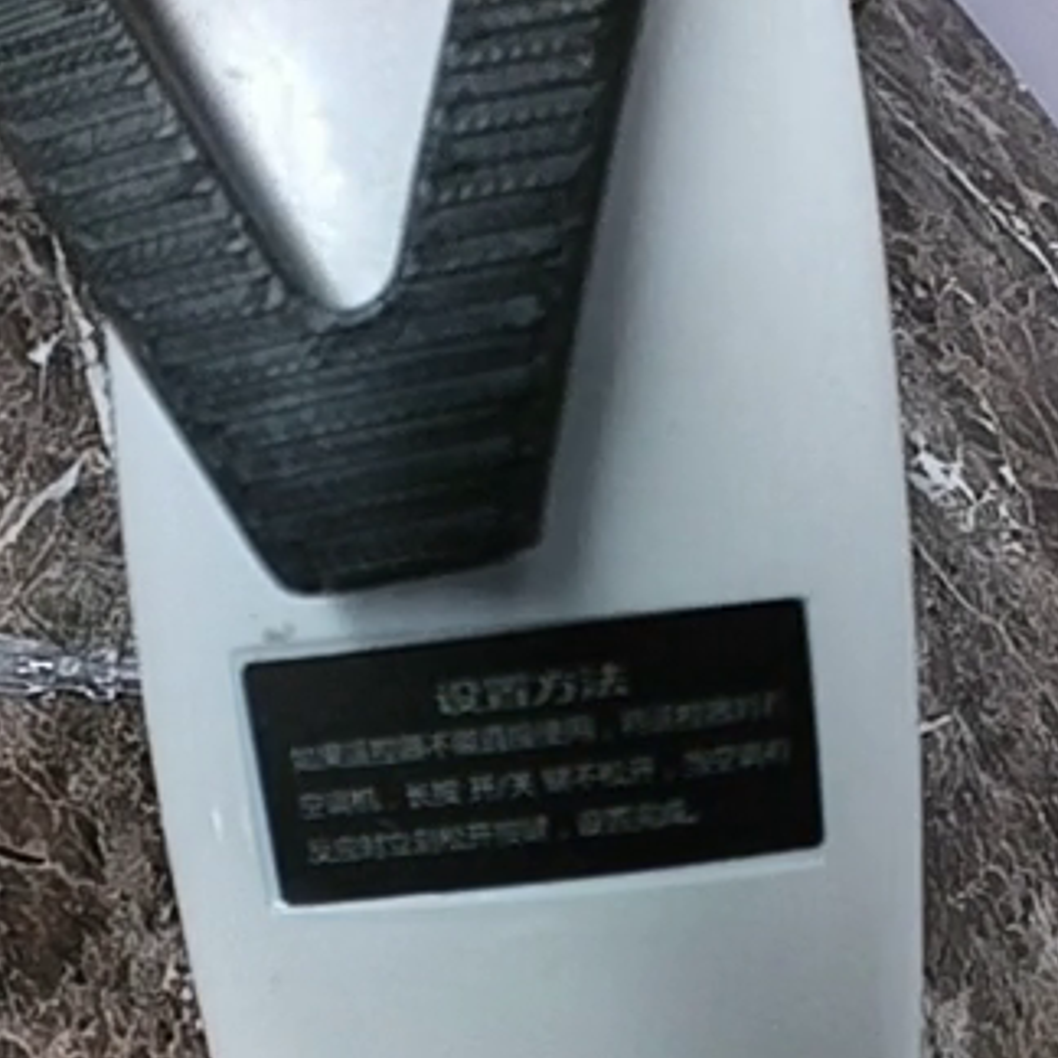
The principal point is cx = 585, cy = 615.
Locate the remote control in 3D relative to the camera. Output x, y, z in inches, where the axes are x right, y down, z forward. (0.3, -0.6, 2.7)
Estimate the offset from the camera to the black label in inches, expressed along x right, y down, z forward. (-0.1, 0.3, 2.8)
